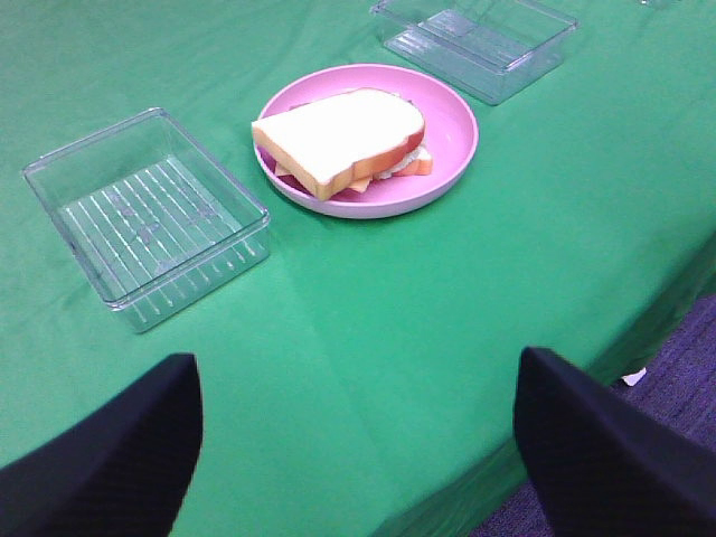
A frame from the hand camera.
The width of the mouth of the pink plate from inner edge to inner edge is 195 mm.
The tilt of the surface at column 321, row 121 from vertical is 84°.
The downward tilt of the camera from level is 52°.
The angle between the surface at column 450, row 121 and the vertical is 54°.
